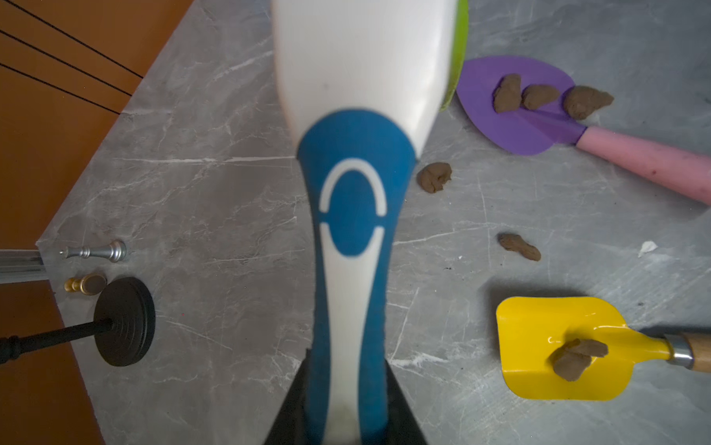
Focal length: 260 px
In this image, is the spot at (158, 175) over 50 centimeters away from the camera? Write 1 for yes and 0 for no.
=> 0
